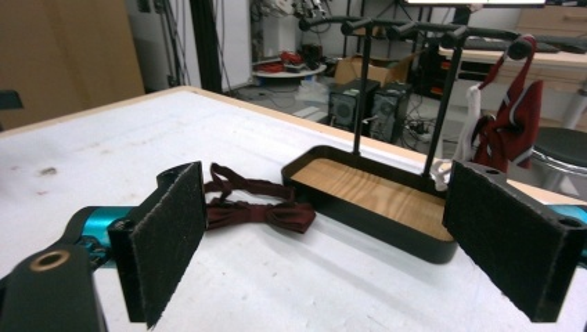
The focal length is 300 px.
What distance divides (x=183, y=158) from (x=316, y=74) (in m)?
2.733

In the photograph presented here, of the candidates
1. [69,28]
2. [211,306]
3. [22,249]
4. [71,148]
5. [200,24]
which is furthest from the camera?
[69,28]

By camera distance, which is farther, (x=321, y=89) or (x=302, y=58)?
(x=302, y=58)

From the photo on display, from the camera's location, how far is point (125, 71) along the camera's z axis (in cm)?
181.0

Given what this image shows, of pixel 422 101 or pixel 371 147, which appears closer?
pixel 371 147

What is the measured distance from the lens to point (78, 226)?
0.068 meters

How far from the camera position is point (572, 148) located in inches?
37.86

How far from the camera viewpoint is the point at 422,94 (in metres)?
2.671

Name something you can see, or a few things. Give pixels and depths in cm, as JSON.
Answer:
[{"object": "stand", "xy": [377, 198], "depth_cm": 34.3}]

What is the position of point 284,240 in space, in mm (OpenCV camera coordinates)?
(-9, 74, 299)

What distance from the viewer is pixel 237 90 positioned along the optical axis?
8.781 ft

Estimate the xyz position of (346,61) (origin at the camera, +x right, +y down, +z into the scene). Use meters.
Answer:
(0.472, -0.922, 2.668)

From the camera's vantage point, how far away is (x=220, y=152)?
0.452 meters

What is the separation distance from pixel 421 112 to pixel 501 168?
2.293 metres

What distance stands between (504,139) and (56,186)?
485 mm

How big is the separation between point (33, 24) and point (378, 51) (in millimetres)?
2665

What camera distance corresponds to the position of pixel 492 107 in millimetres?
1630

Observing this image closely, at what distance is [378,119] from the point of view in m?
1.793
